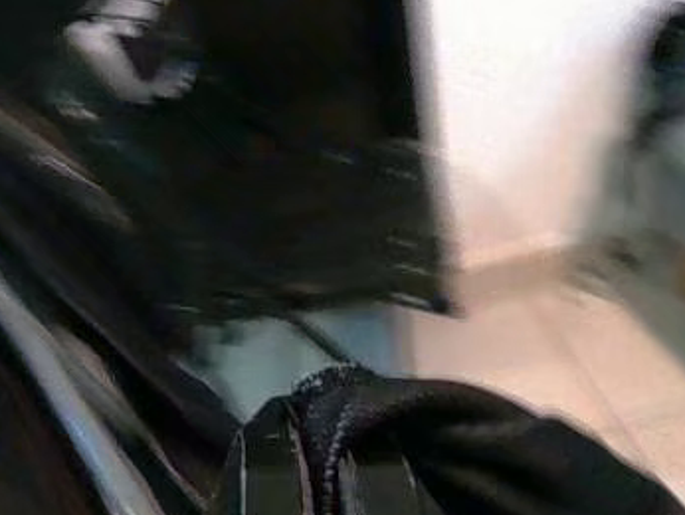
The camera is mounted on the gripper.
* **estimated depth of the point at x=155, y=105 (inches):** 38.2
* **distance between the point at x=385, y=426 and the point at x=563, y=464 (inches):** 1.2
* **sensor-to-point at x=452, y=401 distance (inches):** 4.1
